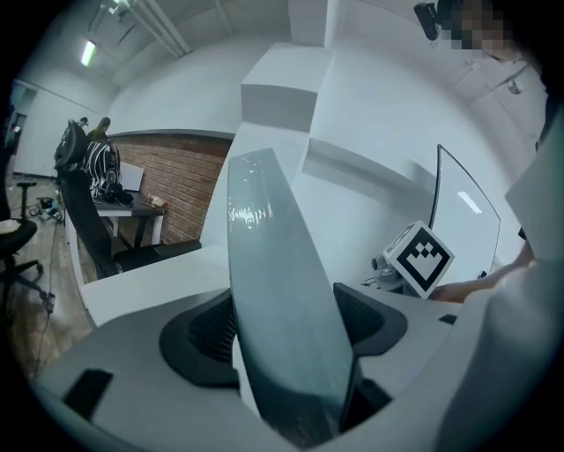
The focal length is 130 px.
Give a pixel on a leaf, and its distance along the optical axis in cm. I can't answer that: there isn't a leaf in the photo.
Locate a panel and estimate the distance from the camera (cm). <273, 290>, 9 cm
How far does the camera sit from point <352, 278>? 78 cm
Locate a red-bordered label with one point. I can't answer that: there isn't a red-bordered label in the photo.
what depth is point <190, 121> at 76 cm
